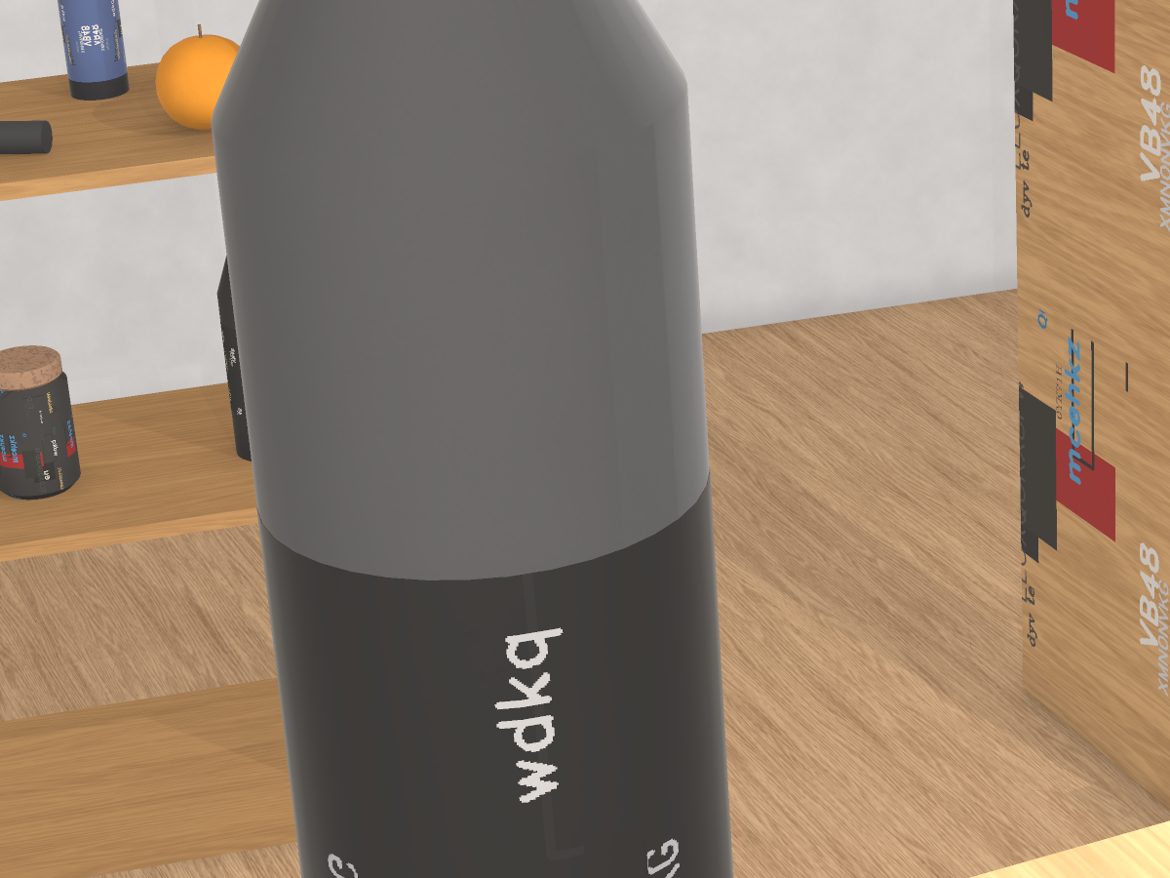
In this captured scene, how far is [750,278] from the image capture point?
3.530 m

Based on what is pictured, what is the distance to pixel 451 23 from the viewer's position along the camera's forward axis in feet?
1.762

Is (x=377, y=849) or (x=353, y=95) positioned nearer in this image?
(x=353, y=95)

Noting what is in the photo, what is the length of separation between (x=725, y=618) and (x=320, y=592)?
7.583 feet

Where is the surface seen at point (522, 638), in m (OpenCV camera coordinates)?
(-0.012, 0.037, 0.571)

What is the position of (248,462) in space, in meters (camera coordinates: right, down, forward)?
(-0.273, 0.019, 2.522)

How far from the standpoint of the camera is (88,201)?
3.333 meters

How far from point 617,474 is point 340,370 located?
0.178 ft

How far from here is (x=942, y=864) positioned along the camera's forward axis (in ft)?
8.060

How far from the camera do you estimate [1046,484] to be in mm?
2586

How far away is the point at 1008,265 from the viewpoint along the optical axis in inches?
141.45

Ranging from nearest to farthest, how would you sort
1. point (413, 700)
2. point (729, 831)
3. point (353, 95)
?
point (353, 95)
point (413, 700)
point (729, 831)

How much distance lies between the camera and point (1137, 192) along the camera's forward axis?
234.7 centimetres

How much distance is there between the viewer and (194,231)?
132.69 inches

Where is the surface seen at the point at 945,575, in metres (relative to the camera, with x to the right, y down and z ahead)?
(0.339, 0.128, 2.930)

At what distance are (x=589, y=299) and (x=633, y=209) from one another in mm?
18

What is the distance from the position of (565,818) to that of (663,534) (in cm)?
5.7

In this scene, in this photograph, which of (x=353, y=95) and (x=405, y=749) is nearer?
(x=353, y=95)

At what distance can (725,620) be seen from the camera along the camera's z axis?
2874 mm

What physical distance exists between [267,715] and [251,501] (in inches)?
13.62

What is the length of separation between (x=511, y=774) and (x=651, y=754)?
2.9 centimetres

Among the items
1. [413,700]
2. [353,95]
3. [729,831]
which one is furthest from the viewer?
[729,831]
